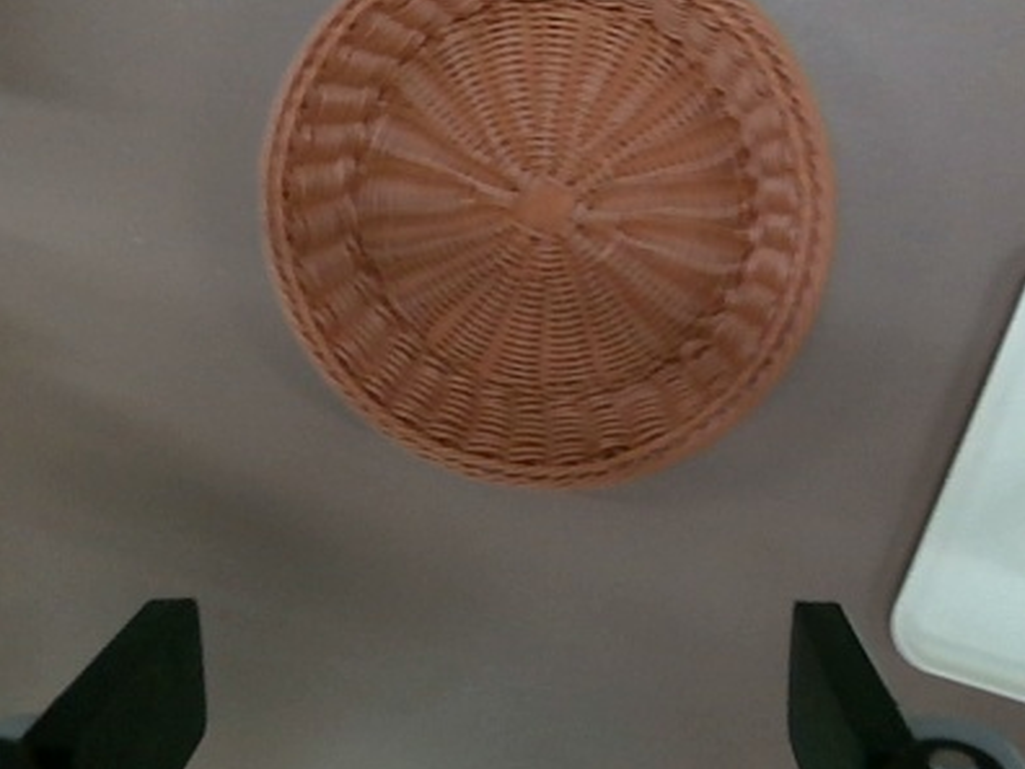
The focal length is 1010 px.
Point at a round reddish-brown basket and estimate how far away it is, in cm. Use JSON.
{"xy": [547, 167], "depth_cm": 54.5}
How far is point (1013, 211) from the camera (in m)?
0.539
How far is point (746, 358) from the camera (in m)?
0.523
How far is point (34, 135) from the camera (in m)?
0.586
